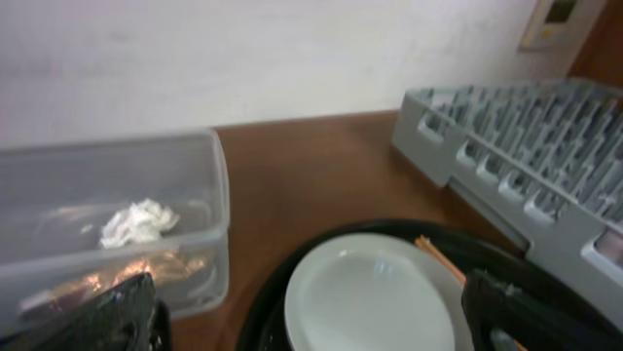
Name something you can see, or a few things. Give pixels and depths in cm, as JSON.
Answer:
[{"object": "plate", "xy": [375, 298], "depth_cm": 33.1}]

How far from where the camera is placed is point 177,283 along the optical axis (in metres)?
0.309

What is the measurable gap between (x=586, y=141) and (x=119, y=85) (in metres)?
0.850

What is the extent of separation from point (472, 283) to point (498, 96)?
2.233 ft

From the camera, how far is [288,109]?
0.662 m

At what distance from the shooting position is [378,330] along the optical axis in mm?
303

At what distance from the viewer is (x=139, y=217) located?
1.169ft

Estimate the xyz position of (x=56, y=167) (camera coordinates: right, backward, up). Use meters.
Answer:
(-0.303, -0.371, 0.011)

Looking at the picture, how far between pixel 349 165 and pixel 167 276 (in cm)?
34.2

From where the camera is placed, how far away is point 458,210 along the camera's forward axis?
1.542 ft

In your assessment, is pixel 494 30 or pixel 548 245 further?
pixel 494 30

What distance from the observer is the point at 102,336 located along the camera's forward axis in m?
0.072

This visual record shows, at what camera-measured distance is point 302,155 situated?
56.8 cm

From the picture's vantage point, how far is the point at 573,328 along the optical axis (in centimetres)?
6.1

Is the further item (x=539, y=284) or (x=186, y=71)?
(x=186, y=71)

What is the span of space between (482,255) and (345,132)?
14.05 inches

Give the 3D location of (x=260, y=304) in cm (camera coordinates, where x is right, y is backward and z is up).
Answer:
(-5.1, -30.7, -12.5)

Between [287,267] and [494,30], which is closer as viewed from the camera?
[287,267]
